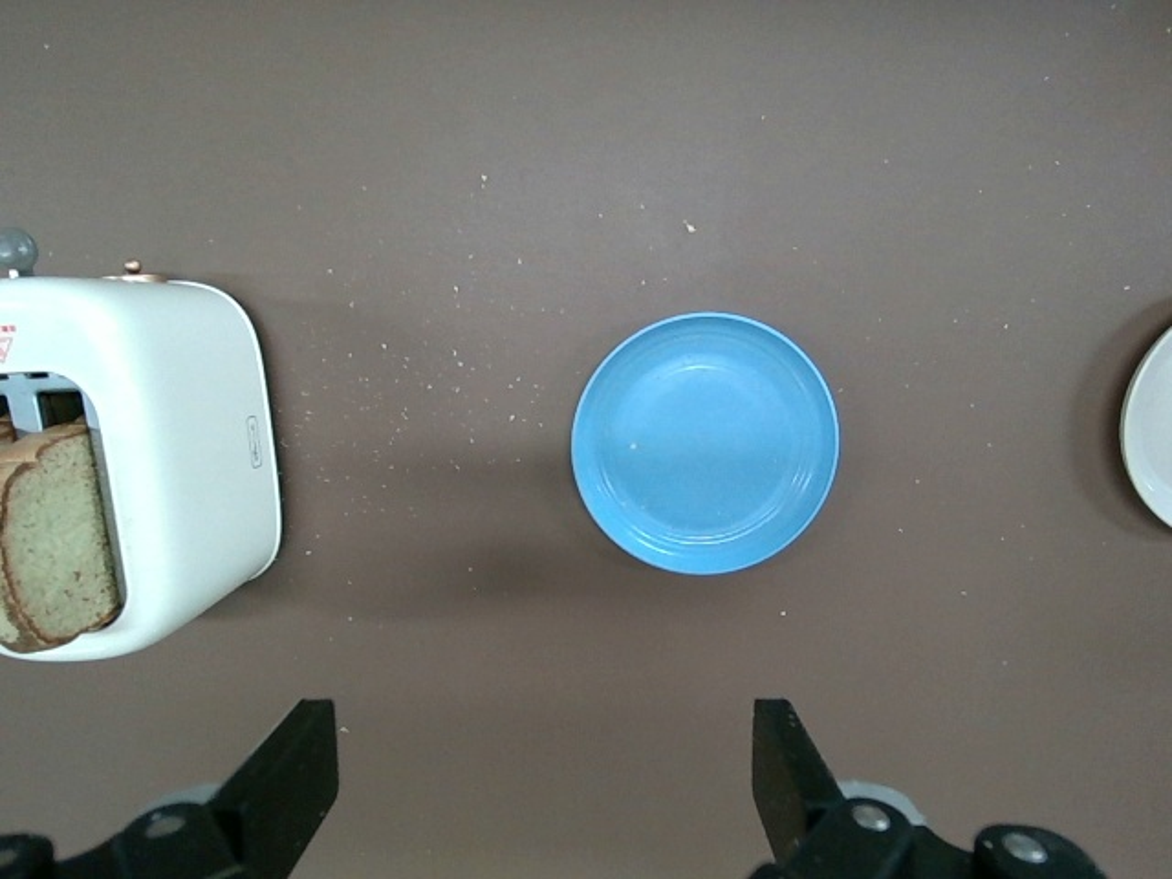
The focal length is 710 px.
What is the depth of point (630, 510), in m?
0.553
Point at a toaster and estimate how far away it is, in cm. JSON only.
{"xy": [140, 356], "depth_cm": 39.4}
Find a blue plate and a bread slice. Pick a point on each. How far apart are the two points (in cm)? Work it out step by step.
Blue plate: pixel (705, 422), depth: about 54.1 cm
Bread slice: pixel (59, 585), depth: about 36.3 cm
Difference across the image: about 37.3 cm
Depth difference = 54.1 - 36.3 = 17.8 cm
Distance = sqrt(difference across the image^2 + depth difference^2) = sqrt(37.3^2 + 17.8^2) = 41.3 cm
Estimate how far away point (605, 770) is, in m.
0.604
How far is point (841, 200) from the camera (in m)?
0.517
